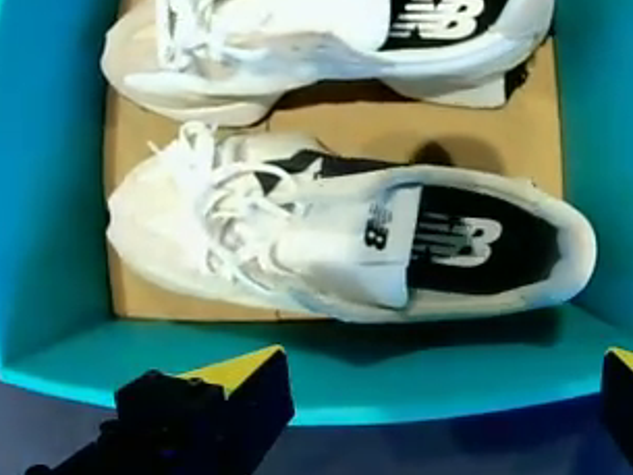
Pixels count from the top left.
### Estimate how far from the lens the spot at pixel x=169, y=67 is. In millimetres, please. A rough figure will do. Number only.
232

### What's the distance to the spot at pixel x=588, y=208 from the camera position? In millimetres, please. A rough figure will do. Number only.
236

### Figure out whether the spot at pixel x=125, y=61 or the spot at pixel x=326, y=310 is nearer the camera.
spot at pixel x=326, y=310

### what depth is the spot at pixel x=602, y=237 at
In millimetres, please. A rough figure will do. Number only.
219

